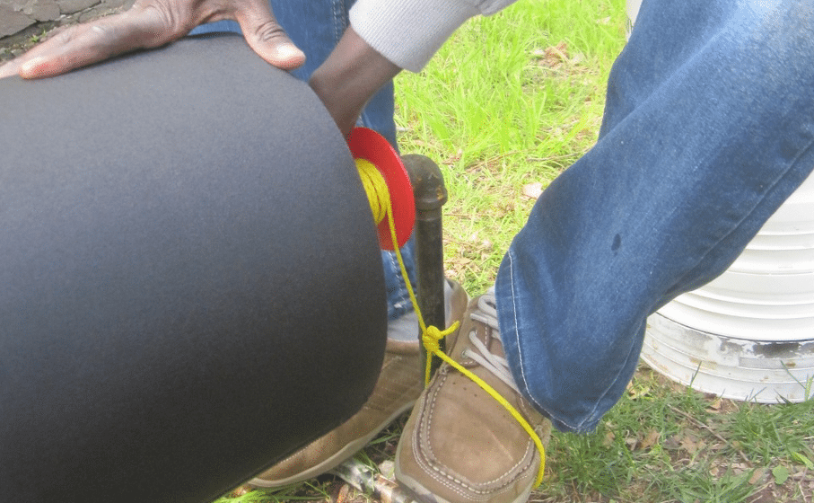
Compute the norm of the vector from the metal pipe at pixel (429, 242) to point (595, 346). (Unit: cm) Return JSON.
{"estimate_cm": 15.6}

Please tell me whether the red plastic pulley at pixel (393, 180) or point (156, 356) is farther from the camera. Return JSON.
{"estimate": "red plastic pulley at pixel (393, 180)"}

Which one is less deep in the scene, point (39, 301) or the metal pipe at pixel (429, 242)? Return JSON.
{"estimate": "point (39, 301)"}

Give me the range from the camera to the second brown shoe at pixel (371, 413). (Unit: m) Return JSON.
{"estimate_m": 1.015}

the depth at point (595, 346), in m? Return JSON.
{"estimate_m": 0.833}

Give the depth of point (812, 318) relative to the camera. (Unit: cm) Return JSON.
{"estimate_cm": 104.9}

